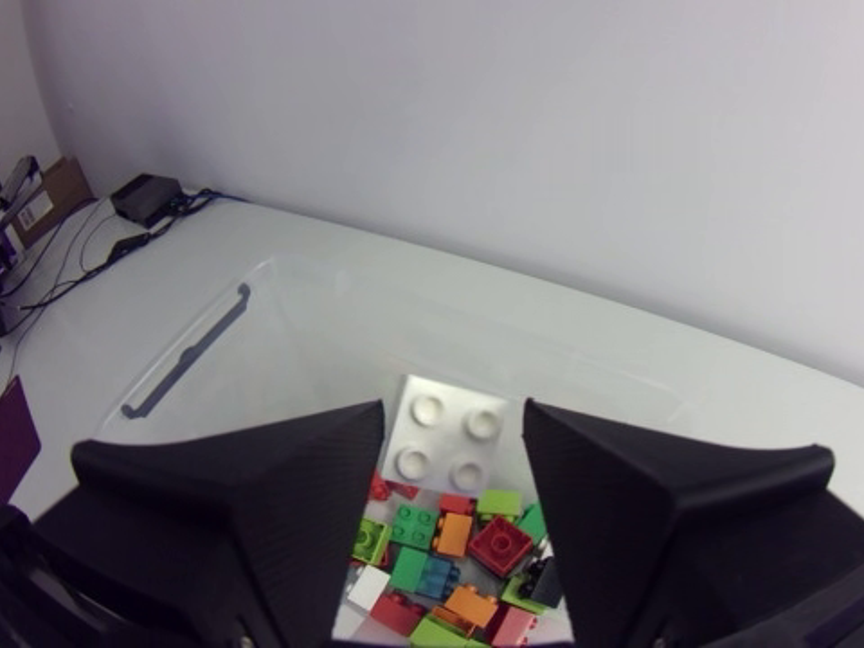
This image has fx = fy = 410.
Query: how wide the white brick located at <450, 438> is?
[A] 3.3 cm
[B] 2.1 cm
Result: [A] 3.3 cm
